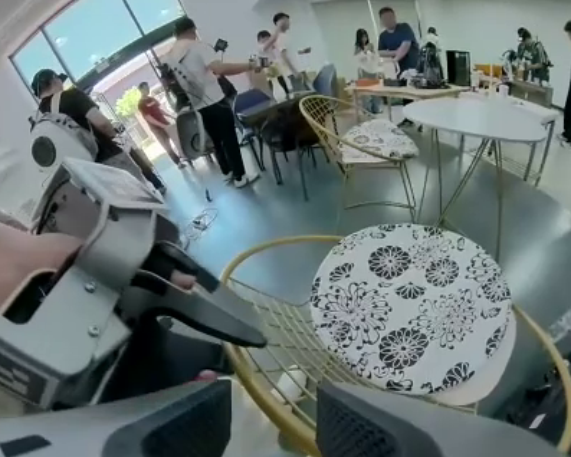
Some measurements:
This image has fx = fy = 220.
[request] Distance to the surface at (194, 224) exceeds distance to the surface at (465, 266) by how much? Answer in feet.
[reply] Roughly 5.4 ft
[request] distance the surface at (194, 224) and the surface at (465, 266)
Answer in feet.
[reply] Roughly 6.8 ft
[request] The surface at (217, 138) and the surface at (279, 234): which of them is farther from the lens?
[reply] The surface at (217, 138)
